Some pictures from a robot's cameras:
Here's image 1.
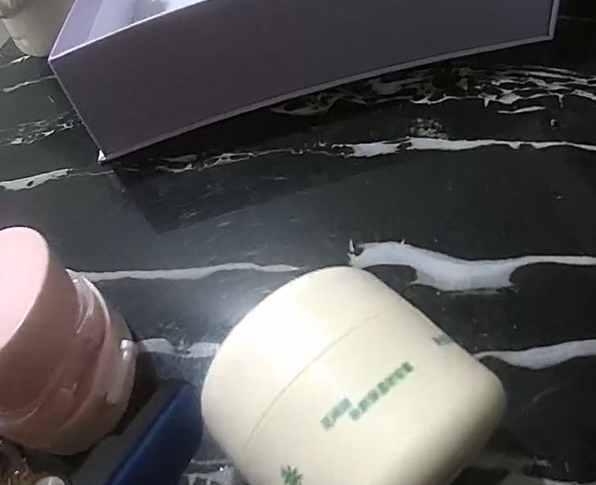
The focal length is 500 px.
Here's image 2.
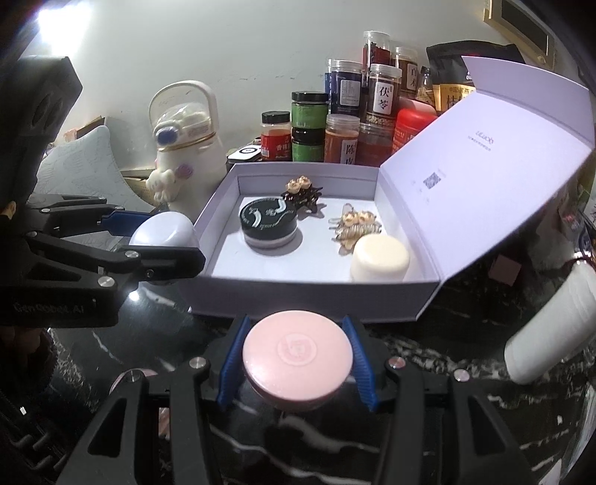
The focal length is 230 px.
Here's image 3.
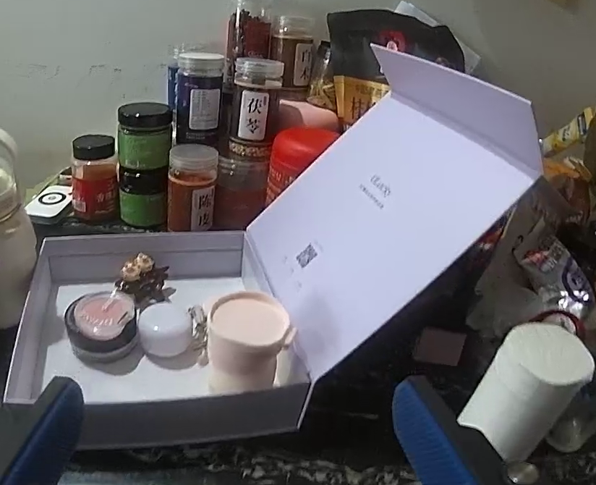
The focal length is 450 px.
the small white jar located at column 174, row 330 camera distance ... 36.8 cm
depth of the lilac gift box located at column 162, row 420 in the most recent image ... 28.8 cm
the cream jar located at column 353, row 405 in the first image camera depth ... 7.8 cm
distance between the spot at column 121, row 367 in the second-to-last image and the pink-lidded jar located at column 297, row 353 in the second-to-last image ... 19.1 cm
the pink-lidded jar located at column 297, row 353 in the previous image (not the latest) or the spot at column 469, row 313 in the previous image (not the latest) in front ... the pink-lidded jar located at column 297, row 353 in the previous image (not the latest)
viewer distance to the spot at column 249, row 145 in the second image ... 51.8 cm
